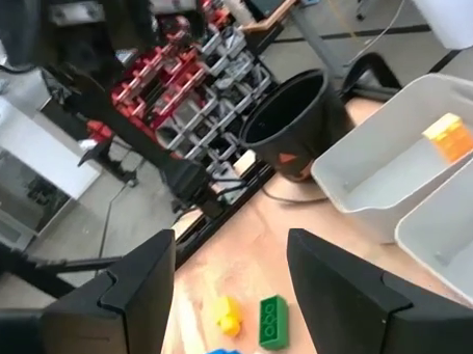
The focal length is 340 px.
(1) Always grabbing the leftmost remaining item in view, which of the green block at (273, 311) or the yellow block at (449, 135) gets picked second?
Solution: the yellow block
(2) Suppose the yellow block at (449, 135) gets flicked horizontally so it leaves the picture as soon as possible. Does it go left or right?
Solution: right
